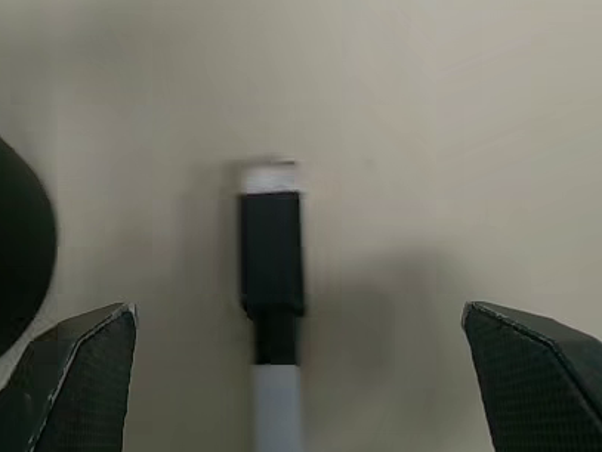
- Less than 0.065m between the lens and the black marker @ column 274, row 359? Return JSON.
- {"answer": false}
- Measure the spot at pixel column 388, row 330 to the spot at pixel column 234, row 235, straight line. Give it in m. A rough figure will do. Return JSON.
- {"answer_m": 0.04}
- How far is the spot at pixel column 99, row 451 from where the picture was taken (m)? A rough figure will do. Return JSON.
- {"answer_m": 0.08}
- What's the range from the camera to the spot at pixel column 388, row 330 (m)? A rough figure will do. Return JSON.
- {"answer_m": 0.11}
